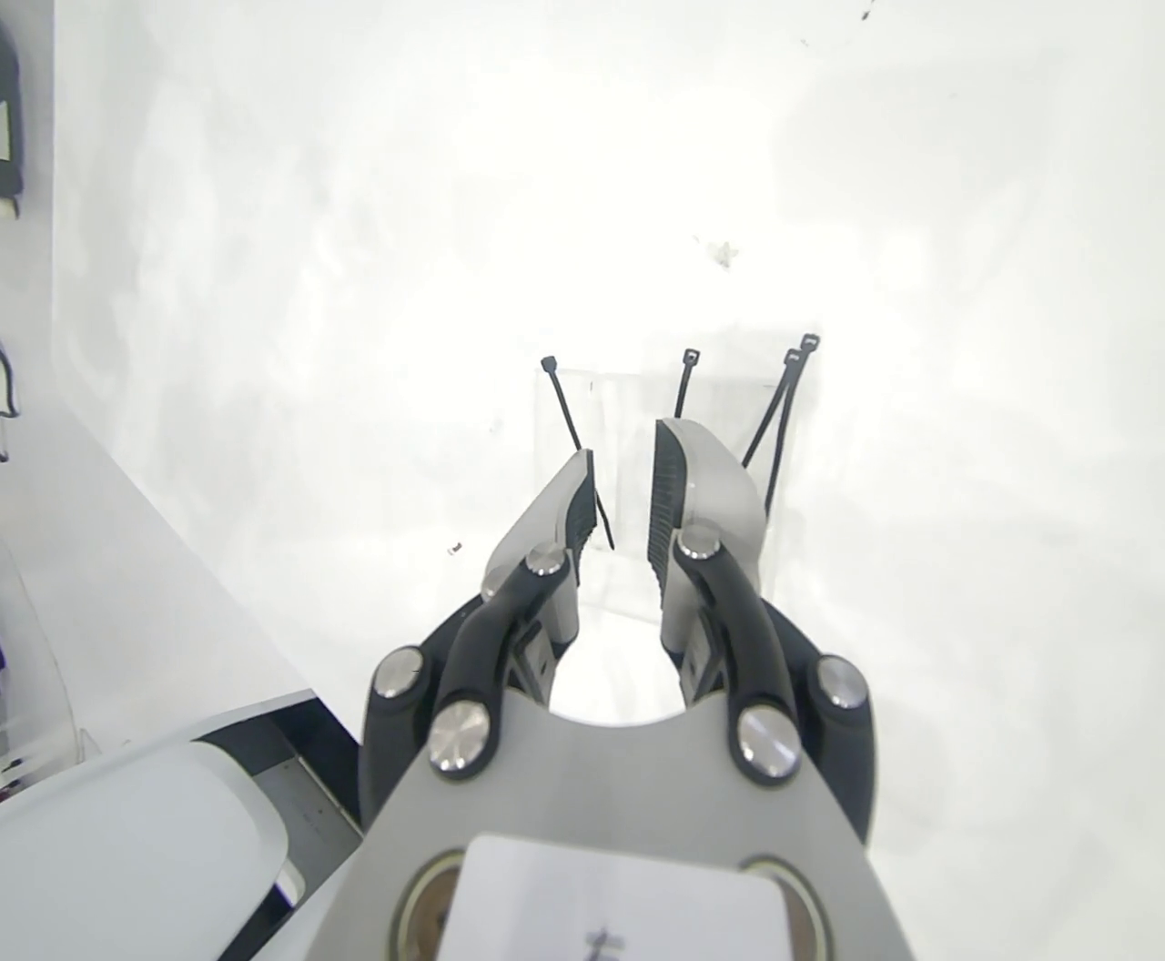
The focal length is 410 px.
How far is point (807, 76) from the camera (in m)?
0.139
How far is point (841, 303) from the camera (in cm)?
14.6
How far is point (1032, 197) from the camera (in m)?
0.123
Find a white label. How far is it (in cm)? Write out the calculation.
Location: (540, 902)
Edge pixels: (454, 897), (782, 897)
Apparent span = 782 - 454 = 328 px
Real span ≈ 3.6 cm
Distance = focal length * real span / apparent span = 410 * 3.6 / 328 = 4.5 cm
